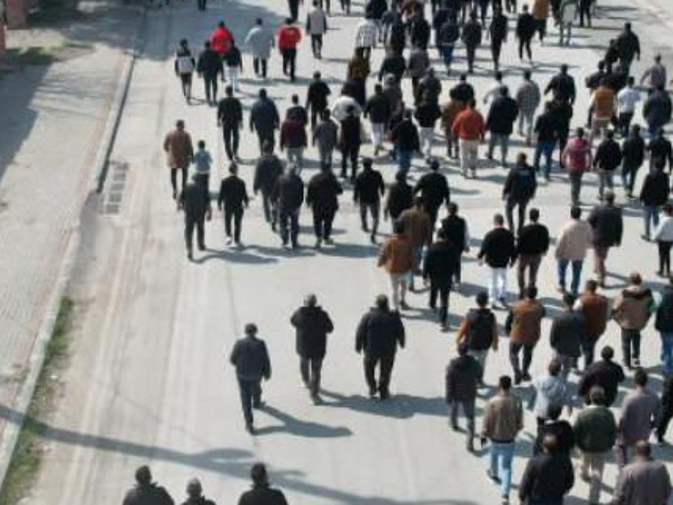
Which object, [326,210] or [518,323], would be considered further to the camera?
[326,210]

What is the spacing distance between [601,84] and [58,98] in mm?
10055

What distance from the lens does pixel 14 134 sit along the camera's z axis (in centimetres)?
2007

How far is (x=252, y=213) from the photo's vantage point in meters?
16.5

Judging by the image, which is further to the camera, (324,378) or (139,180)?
(139,180)

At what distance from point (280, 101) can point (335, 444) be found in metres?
10.1

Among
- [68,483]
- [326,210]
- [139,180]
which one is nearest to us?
[68,483]

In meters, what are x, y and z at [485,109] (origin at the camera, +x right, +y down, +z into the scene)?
(2.51, -2.43, 19.94)

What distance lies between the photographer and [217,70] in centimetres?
1994

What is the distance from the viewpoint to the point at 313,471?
11.1 meters

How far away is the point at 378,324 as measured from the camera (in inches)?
457

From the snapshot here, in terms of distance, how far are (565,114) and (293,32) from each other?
6.24 meters

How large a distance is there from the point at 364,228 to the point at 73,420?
5365 mm

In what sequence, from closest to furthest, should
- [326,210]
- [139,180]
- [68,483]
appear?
[68,483]
[326,210]
[139,180]

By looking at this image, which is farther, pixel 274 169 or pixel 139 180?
pixel 139 180

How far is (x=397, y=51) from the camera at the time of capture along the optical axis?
792 inches

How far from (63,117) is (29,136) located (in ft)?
3.33

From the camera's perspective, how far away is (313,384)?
12194mm

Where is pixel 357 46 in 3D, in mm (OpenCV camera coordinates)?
(349, -3486, 19765)

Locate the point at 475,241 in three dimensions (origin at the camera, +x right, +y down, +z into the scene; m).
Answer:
(1.84, -0.15, 15.62)

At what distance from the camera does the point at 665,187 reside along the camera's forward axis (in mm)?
14679

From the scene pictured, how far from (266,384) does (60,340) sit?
2702 mm

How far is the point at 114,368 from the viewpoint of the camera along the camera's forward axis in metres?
12.9
